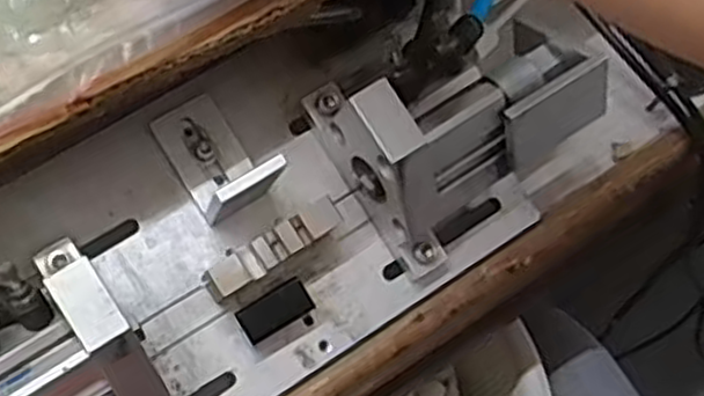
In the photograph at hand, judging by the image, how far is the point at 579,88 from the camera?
45.1 centimetres

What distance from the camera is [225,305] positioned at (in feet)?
1.400

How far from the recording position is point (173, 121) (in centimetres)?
43.5

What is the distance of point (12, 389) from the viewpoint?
0.335 meters

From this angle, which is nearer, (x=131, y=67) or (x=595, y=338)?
(x=131, y=67)

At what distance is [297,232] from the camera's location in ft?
1.345

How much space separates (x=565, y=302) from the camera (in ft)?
2.456

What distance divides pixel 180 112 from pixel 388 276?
0.137 metres

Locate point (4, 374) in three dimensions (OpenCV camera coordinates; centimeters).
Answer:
(-14.3, 7.3, 33.9)

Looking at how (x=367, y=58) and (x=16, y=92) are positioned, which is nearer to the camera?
(x=16, y=92)

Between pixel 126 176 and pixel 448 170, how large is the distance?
15.9 cm

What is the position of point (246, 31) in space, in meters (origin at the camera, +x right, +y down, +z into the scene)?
(-0.046, -0.071, 0.372)

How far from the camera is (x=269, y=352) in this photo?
42.9cm

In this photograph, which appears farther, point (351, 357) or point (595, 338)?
point (595, 338)

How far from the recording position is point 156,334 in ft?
1.364

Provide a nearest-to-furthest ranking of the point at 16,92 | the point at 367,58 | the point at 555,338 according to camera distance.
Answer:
the point at 16,92, the point at 367,58, the point at 555,338

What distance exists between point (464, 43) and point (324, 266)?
0.130m

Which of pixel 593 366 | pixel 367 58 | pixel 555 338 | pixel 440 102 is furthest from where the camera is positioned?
pixel 555 338

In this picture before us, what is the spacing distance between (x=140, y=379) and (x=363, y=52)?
0.690 ft

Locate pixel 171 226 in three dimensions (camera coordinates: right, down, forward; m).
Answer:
(-0.091, 0.014, 0.427)

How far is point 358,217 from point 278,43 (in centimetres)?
10.1

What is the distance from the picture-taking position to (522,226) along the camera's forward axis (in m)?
0.476

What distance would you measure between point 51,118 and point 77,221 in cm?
8.9
